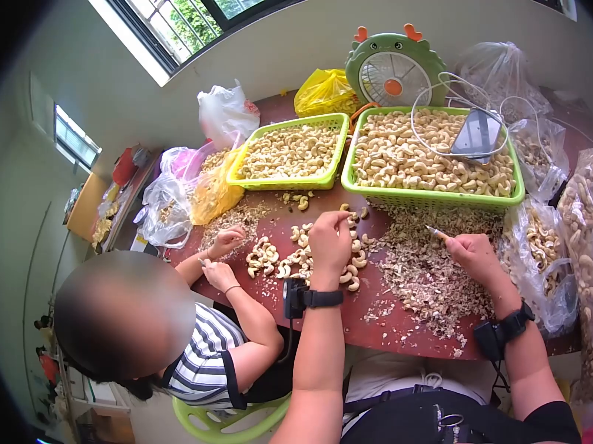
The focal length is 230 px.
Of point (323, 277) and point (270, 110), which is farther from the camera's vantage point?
point (270, 110)

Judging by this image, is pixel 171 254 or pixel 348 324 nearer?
pixel 348 324

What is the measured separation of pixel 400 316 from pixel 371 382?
7.10 inches

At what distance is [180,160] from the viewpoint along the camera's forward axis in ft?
2.937

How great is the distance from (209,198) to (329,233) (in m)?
0.488

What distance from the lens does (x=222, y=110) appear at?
807 mm

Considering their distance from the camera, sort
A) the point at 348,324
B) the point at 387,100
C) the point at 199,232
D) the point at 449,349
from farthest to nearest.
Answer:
1. the point at 199,232
2. the point at 387,100
3. the point at 348,324
4. the point at 449,349

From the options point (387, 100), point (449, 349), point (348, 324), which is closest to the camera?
point (449, 349)

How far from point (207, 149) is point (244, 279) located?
672mm

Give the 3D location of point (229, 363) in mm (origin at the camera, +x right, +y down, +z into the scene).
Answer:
(-126, 246, 335)

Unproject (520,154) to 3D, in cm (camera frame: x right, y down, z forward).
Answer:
(43.8, -14.7, 27.2)

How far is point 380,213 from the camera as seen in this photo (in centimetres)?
45.1

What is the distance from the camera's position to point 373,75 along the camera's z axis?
53.0 cm

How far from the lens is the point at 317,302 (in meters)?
0.325

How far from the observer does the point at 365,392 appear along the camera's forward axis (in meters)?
0.360

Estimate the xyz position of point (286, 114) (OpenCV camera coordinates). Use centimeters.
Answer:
(-5.0, -44.5, 87.1)

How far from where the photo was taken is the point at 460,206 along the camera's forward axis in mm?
334

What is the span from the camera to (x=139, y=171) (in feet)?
5.261

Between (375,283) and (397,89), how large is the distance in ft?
1.451

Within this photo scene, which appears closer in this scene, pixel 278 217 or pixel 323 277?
pixel 323 277

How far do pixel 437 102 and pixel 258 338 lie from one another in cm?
64.8

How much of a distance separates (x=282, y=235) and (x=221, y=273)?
0.167 meters

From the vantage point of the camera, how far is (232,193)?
2.196 ft
